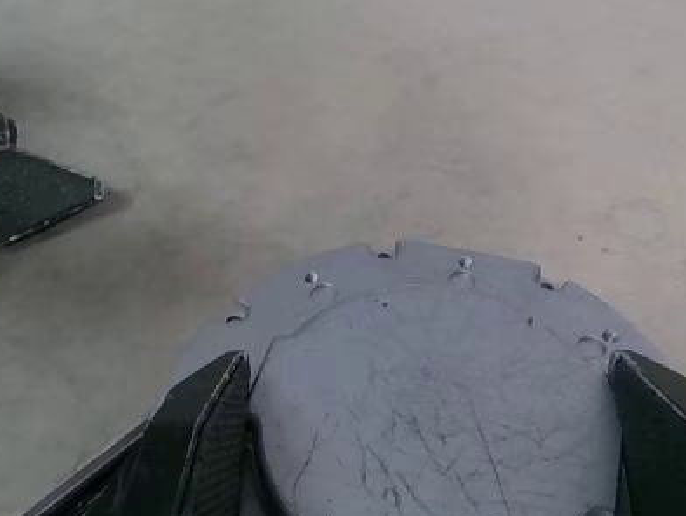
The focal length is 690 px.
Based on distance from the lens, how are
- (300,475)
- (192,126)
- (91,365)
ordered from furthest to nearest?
(192,126) > (91,365) > (300,475)

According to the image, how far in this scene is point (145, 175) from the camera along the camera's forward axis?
19.6 cm

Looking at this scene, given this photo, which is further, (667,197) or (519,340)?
(667,197)

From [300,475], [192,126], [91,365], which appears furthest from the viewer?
[192,126]

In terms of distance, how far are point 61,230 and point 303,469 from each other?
120 millimetres

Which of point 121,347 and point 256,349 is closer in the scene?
point 256,349

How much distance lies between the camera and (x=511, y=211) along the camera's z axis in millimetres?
178

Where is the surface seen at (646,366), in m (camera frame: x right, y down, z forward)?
(0.043, 0.016, 0.097)

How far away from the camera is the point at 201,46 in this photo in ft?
0.77

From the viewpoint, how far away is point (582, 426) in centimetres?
9.7

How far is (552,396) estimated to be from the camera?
10.0 centimetres

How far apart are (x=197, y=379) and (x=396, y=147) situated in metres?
0.12

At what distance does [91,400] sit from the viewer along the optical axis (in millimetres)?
147

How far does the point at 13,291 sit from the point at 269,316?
89 millimetres

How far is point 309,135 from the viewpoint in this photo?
0.20 metres

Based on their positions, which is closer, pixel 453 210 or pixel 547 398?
pixel 547 398

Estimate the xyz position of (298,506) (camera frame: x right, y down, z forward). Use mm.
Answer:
(-6, 32, 89)

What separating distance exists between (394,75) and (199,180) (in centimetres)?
7.2

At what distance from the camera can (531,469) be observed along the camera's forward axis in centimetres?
9.2

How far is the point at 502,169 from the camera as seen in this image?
0.619 ft

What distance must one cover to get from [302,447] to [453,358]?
27 millimetres

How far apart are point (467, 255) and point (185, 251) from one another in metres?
0.08

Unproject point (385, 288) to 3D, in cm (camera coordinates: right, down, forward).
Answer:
(0.7, 0.5, 11.7)
